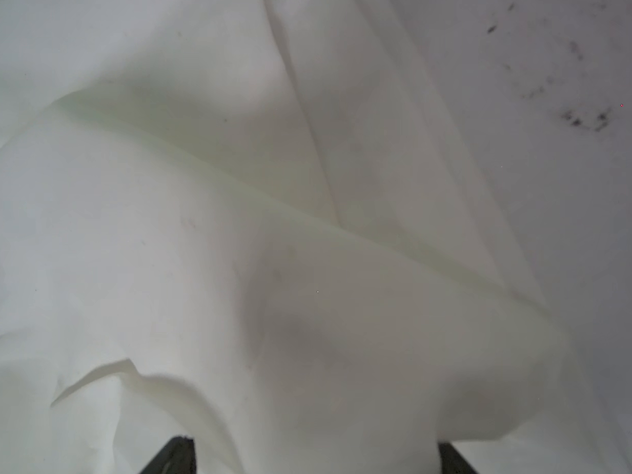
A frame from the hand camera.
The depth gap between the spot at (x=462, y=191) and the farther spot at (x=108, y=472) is 53 millimetres.
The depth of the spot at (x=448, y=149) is 119 millimetres.
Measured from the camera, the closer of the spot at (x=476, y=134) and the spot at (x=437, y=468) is the spot at (x=437, y=468).
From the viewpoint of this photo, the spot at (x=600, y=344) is 104 millimetres away.
